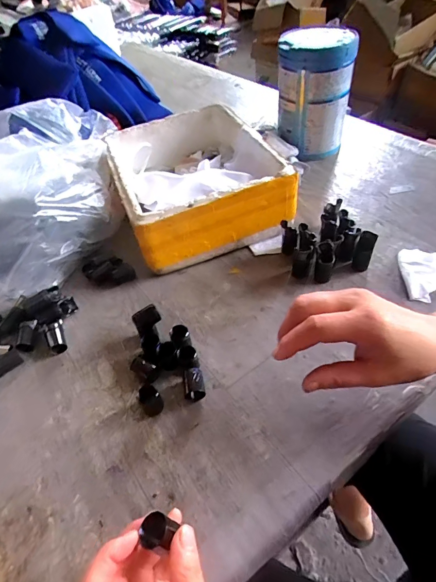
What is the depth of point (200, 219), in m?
0.54
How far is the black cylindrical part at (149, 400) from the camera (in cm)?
38.5
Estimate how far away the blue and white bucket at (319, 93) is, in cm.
66.2
